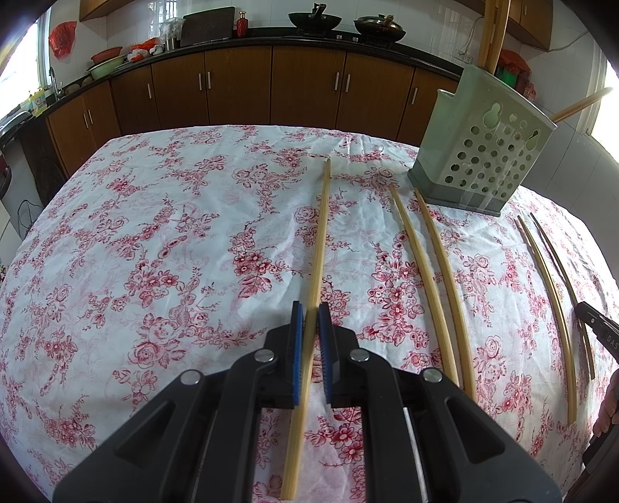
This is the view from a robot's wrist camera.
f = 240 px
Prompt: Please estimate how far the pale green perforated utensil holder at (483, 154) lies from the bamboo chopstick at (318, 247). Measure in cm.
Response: The distance separating the pale green perforated utensil holder at (483, 154) and the bamboo chopstick at (318, 247) is roughly 17.6 cm.

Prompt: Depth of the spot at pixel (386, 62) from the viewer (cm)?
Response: The camera sees the spot at pixel (386, 62) at a depth of 88.6 cm.

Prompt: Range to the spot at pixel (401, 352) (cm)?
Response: The spot at pixel (401, 352) has a depth from the camera of 11.8 cm.

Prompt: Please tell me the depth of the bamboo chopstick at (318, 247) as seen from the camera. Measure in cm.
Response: Seen from the camera, the bamboo chopstick at (318, 247) lies at a depth of 15.6 cm.

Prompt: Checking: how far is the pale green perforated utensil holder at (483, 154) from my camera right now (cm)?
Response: Along the camera's viewing axis, the pale green perforated utensil holder at (483, 154) is 16.0 cm out.

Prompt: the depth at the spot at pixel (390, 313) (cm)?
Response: The picture puts the spot at pixel (390, 313) at a depth of 13.3 cm.

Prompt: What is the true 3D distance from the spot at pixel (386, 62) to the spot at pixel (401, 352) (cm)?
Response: A straight line from the spot at pixel (386, 62) to the spot at pixel (401, 352) would be 133.5 cm long.

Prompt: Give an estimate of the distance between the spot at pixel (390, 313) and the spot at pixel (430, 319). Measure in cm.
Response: The 3D distance between the spot at pixel (390, 313) and the spot at pixel (430, 319) comes to 2.9 cm.

